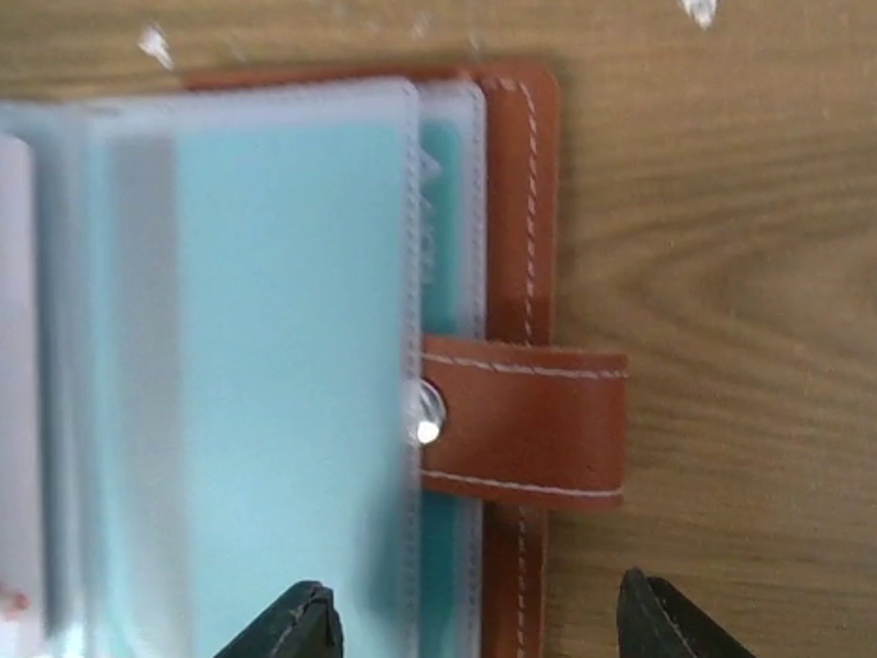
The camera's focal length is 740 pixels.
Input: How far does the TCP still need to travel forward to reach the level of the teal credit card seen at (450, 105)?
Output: That'd be 0.038 meters.
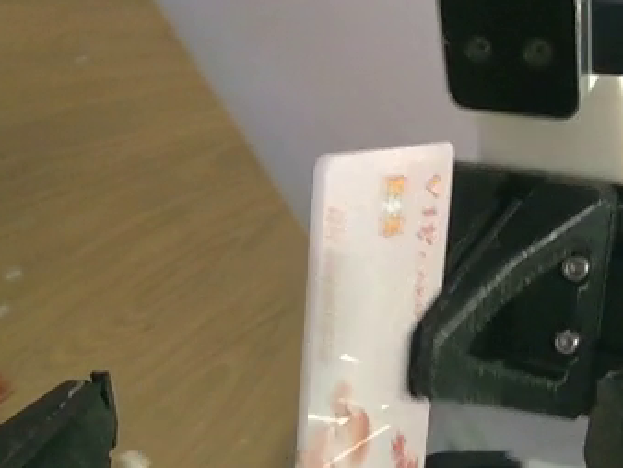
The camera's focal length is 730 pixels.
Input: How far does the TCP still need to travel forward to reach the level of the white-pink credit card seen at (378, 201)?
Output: That'd be 0.045 meters.
